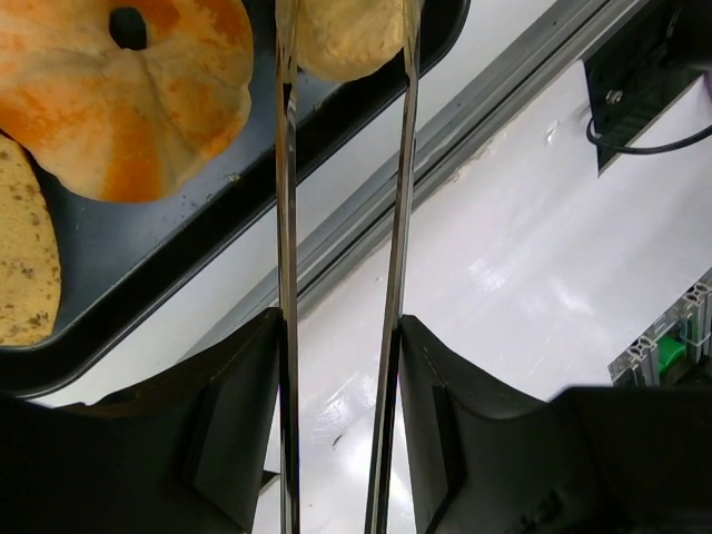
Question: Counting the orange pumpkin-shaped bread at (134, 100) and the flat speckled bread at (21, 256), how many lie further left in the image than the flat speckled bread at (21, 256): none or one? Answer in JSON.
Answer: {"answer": "none"}

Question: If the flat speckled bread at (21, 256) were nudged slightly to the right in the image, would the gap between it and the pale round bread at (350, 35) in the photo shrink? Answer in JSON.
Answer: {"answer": "yes"}

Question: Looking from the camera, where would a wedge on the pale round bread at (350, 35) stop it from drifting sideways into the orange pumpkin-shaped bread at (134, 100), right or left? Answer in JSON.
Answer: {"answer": "left"}

